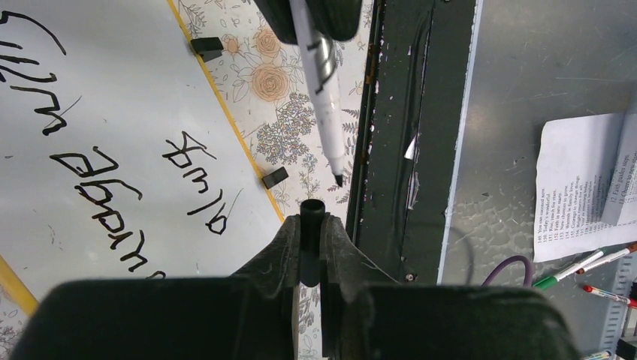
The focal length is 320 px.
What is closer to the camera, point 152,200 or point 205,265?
point 152,200

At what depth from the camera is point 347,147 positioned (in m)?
0.387

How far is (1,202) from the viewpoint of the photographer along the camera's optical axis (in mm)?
166

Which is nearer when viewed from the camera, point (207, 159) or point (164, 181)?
point (164, 181)

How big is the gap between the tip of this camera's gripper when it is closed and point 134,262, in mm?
142

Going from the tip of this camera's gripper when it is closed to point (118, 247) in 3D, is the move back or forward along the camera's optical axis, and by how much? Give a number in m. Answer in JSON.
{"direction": "forward", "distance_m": 0.058}

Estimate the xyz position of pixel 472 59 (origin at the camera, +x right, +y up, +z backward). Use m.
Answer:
(0.195, 0.159, -0.408)

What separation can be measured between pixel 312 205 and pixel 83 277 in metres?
0.152

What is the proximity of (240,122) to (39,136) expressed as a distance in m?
0.187

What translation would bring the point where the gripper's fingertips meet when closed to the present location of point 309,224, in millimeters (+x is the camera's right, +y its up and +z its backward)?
(-2, 2, 15)

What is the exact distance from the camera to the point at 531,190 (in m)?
0.463

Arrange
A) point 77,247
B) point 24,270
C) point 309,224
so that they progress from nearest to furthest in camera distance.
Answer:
1. point 309,224
2. point 24,270
3. point 77,247

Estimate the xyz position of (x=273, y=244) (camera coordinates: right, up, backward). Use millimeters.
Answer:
(-15, -20, -106)

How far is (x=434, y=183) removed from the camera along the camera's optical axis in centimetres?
42.1

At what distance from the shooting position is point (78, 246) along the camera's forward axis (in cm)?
19.0

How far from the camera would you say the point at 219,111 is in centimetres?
31.5

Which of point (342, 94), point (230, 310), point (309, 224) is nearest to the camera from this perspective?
point (230, 310)

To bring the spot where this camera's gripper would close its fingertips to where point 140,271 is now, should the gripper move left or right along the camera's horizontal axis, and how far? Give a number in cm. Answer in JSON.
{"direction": "left", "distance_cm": 11.9}

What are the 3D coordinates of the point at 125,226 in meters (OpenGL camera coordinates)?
(-0.130, -0.028, -0.215)

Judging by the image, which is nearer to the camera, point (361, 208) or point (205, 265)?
point (205, 265)

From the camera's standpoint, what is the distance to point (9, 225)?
0.167 meters

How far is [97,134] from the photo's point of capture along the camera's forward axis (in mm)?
213

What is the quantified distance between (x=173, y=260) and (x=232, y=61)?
213 mm

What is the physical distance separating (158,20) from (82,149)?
0.144 meters

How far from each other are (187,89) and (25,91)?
4.68 inches

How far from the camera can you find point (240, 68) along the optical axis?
344 mm

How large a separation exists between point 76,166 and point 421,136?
0.352 metres
